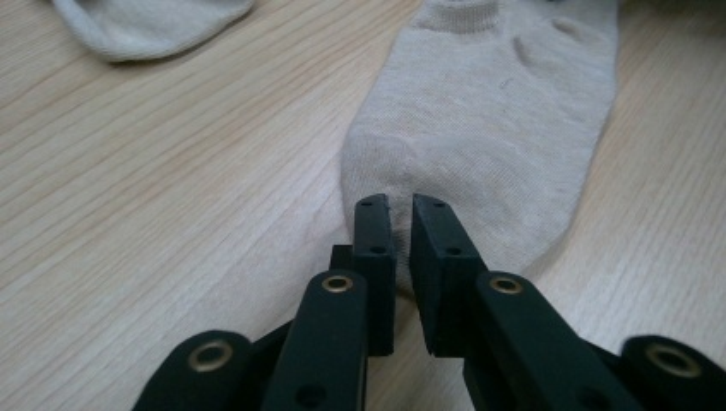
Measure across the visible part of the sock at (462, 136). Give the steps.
Actual size ≈ 9.2 cm
Edges: (348, 136), (598, 136)
Size in pixels = 598 - 348 = 250 px
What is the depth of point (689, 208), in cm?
12.7
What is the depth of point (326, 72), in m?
0.152
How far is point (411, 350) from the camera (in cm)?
10.3
